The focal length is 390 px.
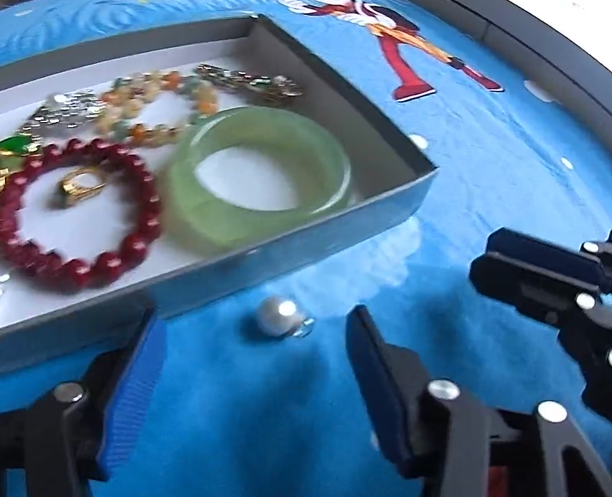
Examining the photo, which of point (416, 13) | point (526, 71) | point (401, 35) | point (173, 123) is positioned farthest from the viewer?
point (416, 13)

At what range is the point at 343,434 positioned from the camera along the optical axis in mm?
120

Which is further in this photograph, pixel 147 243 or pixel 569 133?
pixel 569 133

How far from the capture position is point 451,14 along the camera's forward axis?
0.418m

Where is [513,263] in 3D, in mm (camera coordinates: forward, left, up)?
(134, -79, -7)

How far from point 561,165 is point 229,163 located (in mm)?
253

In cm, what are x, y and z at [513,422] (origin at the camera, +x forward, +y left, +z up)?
(7.5, -4.9, -4.0)

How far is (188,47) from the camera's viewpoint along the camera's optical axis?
0.723ft

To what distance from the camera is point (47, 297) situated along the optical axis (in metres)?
0.121

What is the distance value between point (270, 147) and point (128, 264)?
0.296 ft

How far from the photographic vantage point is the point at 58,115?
0.162m

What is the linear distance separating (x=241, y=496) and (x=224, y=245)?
0.092 metres

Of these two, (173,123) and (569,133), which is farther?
(569,133)

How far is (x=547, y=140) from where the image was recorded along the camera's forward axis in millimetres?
273

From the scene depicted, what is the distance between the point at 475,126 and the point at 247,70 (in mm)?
165

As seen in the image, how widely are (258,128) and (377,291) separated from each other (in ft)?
0.310

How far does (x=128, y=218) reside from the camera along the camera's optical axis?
149 millimetres

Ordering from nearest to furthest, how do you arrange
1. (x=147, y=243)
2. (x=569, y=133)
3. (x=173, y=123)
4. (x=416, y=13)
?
1. (x=147, y=243)
2. (x=173, y=123)
3. (x=569, y=133)
4. (x=416, y=13)

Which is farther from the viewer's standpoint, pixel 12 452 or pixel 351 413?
pixel 351 413

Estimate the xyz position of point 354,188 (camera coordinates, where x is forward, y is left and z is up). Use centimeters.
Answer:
(18.7, -2.4, 2.9)

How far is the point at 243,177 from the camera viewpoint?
175mm

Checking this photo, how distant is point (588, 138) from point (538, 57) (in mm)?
115

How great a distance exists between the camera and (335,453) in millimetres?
116
